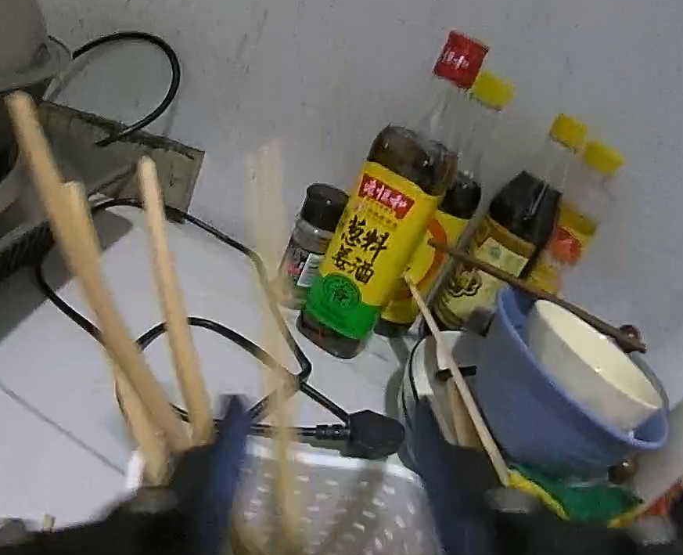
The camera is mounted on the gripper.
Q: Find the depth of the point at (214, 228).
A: 0.487 meters
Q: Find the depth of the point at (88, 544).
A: 0.063 meters
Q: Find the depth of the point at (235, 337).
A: 0.356 meters
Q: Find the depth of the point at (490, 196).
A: 0.437 meters
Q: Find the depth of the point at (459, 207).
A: 0.384 meters
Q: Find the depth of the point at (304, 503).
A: 0.155 meters
